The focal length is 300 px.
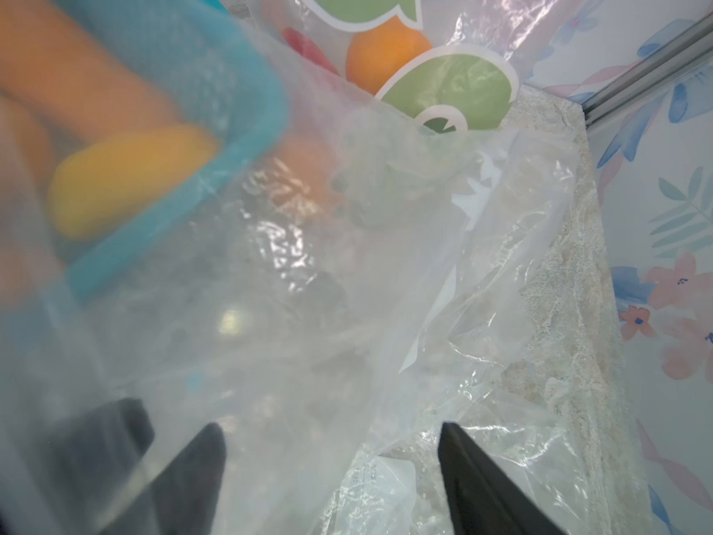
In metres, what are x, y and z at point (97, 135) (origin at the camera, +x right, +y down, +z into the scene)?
(-0.183, -0.087, 0.198)

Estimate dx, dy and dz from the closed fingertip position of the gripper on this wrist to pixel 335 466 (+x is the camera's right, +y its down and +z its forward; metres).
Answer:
(-0.013, 0.110, 0.163)

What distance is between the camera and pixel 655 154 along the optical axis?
0.454m

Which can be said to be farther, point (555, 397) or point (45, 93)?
point (555, 397)

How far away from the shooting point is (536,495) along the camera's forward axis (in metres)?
0.327

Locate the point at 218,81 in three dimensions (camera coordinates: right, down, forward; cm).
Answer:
(-10.0, -12.5, 20.9)

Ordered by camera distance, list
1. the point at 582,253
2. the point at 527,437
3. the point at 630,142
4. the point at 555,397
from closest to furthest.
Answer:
the point at 527,437, the point at 555,397, the point at 582,253, the point at 630,142

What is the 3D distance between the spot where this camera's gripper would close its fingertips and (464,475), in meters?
0.037

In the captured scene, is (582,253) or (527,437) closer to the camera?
(527,437)

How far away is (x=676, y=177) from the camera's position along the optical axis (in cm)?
43.1

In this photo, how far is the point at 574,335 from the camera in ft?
1.321

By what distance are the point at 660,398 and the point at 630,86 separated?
0.408 m

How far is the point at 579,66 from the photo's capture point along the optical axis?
458 mm

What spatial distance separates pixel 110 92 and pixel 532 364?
18.52 inches

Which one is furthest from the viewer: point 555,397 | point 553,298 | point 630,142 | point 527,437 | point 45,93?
point 630,142

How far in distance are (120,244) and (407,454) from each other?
0.907ft

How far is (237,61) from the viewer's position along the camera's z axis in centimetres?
19.2

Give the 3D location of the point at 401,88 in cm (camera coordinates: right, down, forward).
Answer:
(3.0, -11.6, 21.1)

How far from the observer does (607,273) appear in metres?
0.457

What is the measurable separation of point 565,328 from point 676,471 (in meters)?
0.204

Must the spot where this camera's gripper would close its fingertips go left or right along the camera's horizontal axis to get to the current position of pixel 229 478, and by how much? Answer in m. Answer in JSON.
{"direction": "left", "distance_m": 0.094}

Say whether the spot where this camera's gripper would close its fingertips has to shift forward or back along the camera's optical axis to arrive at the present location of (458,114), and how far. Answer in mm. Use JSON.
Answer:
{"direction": "forward", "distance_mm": 134}

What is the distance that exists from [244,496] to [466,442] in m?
0.227

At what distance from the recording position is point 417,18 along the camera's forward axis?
18.9 centimetres

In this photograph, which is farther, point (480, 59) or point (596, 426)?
point (596, 426)

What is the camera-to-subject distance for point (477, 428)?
317 millimetres

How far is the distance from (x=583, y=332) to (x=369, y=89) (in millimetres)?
400
